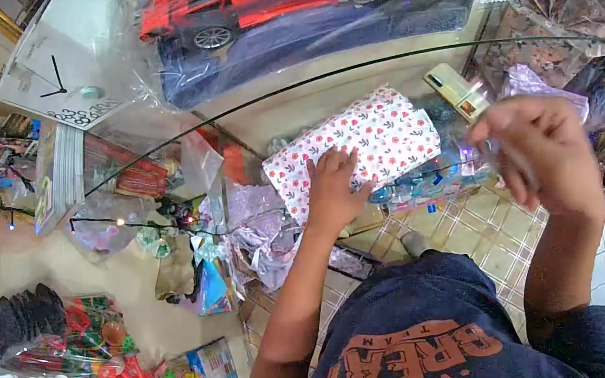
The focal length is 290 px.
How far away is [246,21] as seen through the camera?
18.4 centimetres

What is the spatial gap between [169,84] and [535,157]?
0.27m

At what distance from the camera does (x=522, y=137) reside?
0.16 metres

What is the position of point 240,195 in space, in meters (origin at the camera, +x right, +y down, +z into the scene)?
(-0.191, 0.016, 0.891)

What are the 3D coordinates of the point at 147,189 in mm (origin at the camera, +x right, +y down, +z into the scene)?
(-377, -8, 637)

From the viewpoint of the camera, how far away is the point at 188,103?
0.22 m

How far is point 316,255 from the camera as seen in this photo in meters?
0.46

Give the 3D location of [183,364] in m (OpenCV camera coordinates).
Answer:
(-0.524, 0.676, 0.964)

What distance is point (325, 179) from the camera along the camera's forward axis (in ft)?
1.68

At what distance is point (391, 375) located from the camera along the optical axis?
0.761ft

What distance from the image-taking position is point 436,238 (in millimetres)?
1324

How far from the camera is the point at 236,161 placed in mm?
816

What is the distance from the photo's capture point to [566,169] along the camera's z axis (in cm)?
14.3
